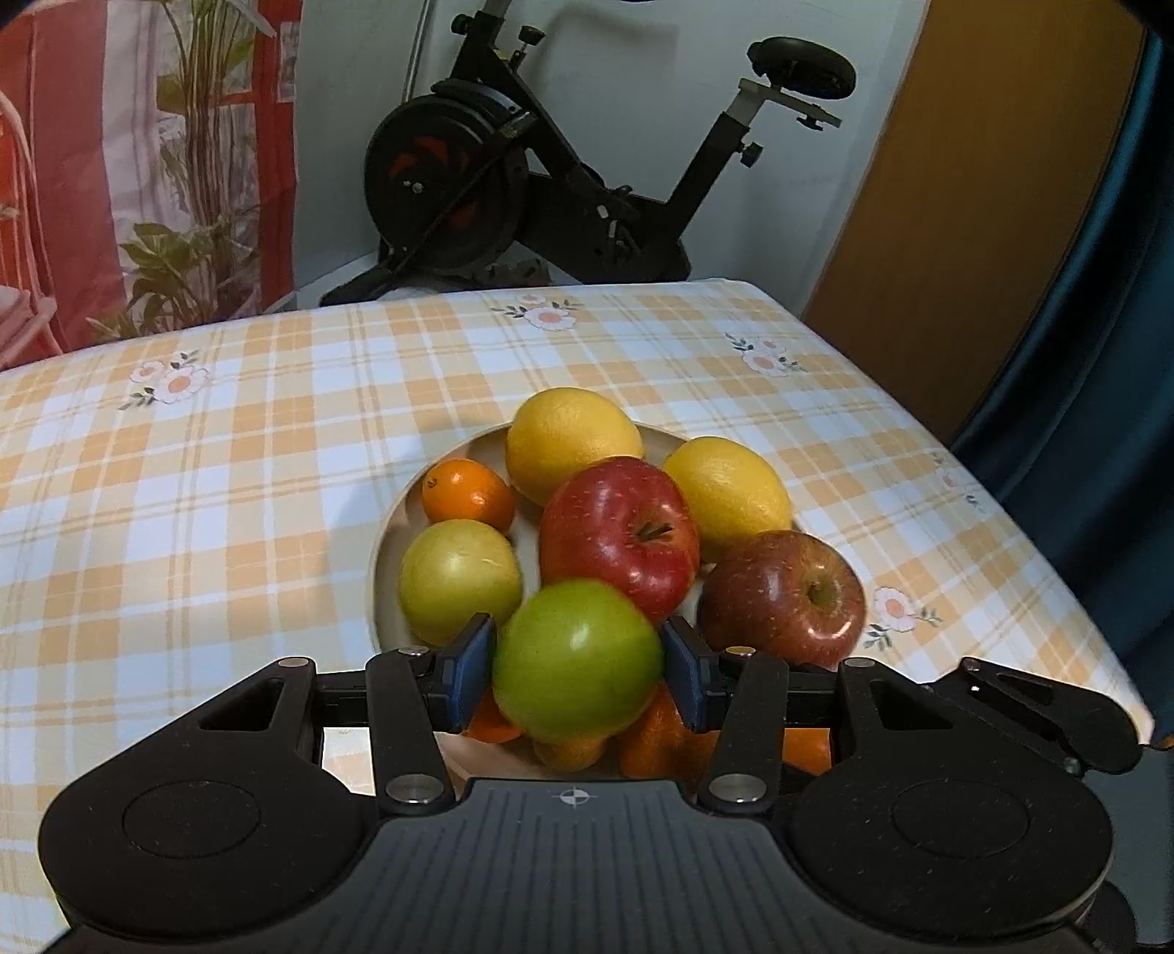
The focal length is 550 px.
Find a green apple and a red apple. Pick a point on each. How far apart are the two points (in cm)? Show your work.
Green apple: at (577, 660), depth ≈ 12.2 cm
Red apple: at (617, 525), depth ≈ 18.0 cm
Difference across the image ≈ 3.1 cm
Depth difference = 18.0 - 12.2 = 5.8 cm
Straight-line distance = sqrt(difference across the image^2 + depth difference^2) = sqrt(3.1^2 + 5.8^2) = 6.6 cm
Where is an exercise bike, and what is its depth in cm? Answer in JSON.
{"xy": [450, 187], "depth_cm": 108.7}
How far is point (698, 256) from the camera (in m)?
1.263
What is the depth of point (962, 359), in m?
0.640
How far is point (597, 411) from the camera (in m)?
0.228
